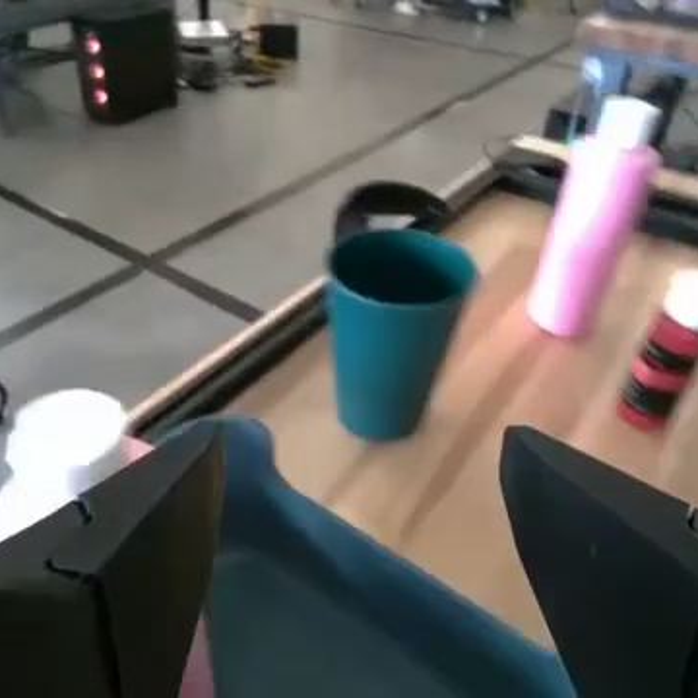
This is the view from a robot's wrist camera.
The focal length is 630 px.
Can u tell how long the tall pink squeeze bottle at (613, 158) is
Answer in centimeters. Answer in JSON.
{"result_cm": 16.5}
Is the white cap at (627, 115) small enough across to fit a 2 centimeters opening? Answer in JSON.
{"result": false}
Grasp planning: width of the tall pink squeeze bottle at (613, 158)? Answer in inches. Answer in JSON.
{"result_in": 2.0}
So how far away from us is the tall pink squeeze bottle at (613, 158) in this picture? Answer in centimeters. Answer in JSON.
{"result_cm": 38.9}
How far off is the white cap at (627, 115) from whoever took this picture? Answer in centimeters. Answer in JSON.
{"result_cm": 38.3}
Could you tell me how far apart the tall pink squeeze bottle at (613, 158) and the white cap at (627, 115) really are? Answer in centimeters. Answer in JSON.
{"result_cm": 2.6}
